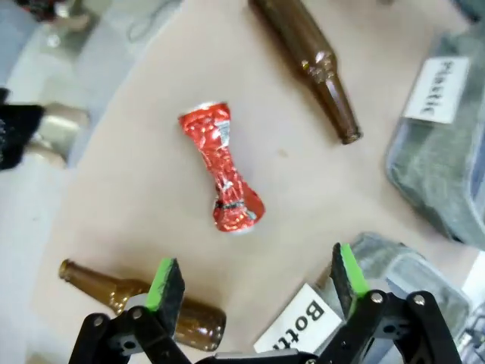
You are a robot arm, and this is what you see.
Depth to the crushed red can at pixel (222, 178), please.
The camera is separated from the crushed red can at pixel (222, 178) by 0.244m.
How far away from the viewer does the table at pixel (144, 189) sit?
Along the camera's viewing axis, the table at pixel (144, 189) is 0.282m out.
distance from camera to the surface at (339, 103)?
The surface at (339, 103) lies at roughly 0.258m from the camera.
Which is more close to camera, the surface at (31, 110) or the surface at (213, 234)?
Between the surface at (31, 110) and the surface at (213, 234), the one more in the foreground is the surface at (213, 234).
Give me the range from the camera to the surface at (347, 200).
The distance between the lens and the surface at (347, 200) is 0.309m.
quick check: the surface at (425, 39) or the surface at (99, 63) closer to cam?
Checking the surface at (425, 39) against the surface at (99, 63), the one with less depth is the surface at (425, 39).
